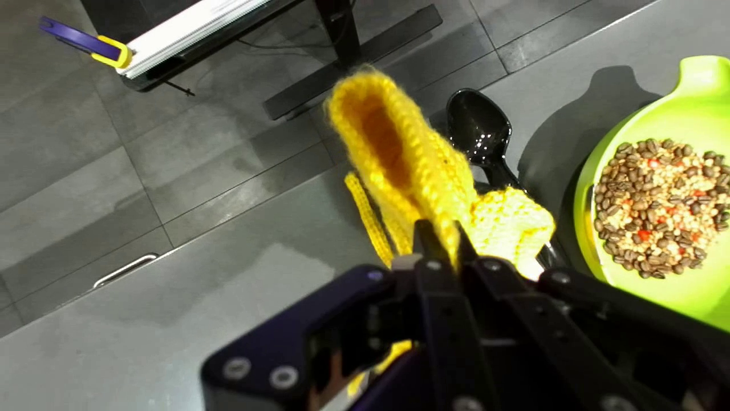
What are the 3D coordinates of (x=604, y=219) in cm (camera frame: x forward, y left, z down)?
(37.8, -21.5, 1.3)

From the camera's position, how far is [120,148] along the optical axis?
1.430 meters

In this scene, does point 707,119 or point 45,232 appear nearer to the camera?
point 707,119

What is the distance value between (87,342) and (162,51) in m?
0.334

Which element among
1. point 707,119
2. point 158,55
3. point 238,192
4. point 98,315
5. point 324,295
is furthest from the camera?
point 238,192

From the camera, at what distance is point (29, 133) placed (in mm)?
1462

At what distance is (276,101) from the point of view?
1.336 metres

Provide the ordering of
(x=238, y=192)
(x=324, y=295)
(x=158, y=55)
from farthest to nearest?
(x=238, y=192)
(x=158, y=55)
(x=324, y=295)

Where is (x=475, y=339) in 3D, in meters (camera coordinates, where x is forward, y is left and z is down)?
(0.088, -0.023, 0.028)

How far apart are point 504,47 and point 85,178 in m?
1.468

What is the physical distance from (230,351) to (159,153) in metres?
1.500

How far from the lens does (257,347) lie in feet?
0.296

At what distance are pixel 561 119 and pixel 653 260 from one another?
0.494 feet

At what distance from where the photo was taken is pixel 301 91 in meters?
1.327

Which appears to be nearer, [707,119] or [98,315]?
[707,119]

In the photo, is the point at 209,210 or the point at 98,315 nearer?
the point at 98,315

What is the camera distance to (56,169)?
57.28 inches

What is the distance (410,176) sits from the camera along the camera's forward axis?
0.172 m

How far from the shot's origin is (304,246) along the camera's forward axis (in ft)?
1.389

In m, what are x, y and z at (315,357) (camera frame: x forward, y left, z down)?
(0.093, 0.011, 0.034)

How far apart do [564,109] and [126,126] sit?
57.03 inches

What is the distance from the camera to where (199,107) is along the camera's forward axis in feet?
4.599

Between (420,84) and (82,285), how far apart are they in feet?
4.388
